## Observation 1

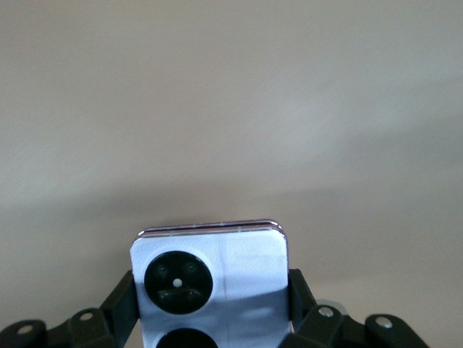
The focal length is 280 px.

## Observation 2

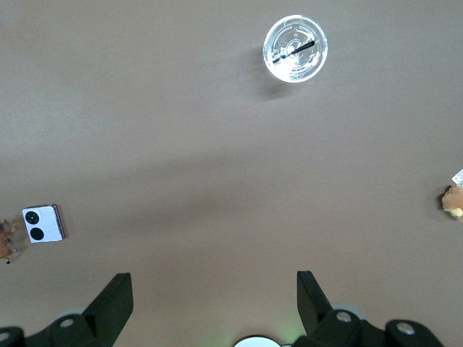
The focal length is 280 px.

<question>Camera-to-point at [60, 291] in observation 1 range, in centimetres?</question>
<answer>Estimated at 26.0 centimetres.</answer>
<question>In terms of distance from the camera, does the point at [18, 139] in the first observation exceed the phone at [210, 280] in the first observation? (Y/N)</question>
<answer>Y</answer>
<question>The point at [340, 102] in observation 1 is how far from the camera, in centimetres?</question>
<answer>26.1 centimetres.</answer>
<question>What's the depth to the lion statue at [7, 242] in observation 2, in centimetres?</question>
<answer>Roughly 65.6 centimetres from the viewpoint.</answer>
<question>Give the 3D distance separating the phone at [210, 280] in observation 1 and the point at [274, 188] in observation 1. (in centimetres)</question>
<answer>Straight line: 14.7 centimetres.</answer>
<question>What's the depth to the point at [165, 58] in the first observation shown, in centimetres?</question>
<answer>I'd say 25.6 centimetres.</answer>
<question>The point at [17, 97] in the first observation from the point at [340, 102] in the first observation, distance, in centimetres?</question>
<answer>I get 29.9 centimetres.</answer>
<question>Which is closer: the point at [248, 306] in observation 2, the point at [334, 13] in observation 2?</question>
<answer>The point at [334, 13] in observation 2, it seems.</answer>
